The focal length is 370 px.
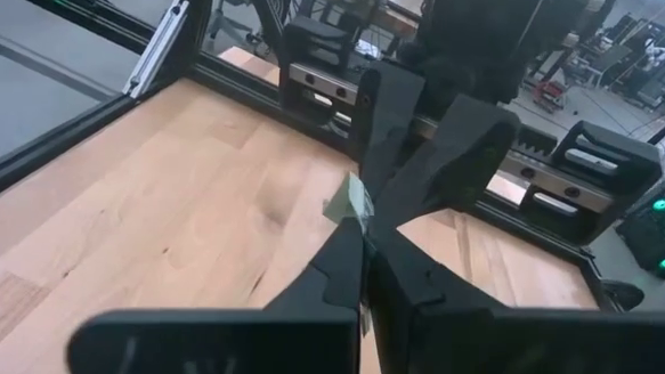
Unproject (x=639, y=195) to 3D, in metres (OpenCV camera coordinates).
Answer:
(0.135, 0.004, 0.164)

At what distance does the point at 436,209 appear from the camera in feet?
0.579

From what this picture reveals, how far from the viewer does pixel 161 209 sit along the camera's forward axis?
36.1cm

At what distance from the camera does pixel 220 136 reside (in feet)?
1.598

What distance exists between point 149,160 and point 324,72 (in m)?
0.280

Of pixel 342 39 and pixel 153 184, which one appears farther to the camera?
pixel 153 184

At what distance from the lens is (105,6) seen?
569 millimetres

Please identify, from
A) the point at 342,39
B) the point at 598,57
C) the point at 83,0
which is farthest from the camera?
the point at 598,57

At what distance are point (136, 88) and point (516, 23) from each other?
1.504 feet

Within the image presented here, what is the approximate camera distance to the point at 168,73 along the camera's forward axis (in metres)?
0.521

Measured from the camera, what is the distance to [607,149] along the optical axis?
0.165 metres

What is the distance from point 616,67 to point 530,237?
4.983 metres

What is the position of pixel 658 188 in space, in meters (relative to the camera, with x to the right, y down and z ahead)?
(2.776, 0.014, 3.188)

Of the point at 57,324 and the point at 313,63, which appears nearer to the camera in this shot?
the point at 313,63

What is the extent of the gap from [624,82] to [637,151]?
17.720 feet

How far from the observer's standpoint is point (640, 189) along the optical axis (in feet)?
0.535

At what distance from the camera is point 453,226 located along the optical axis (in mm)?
560

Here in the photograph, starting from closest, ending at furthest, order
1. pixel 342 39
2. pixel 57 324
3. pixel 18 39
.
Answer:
1. pixel 342 39
2. pixel 57 324
3. pixel 18 39

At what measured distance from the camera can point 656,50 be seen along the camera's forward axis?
412.0 cm

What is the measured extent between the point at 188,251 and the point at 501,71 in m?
0.292

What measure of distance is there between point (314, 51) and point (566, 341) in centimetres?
20.0

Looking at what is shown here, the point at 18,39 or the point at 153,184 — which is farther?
the point at 18,39

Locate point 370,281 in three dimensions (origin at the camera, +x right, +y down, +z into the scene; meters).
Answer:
(0.009, 0.023, 0.091)
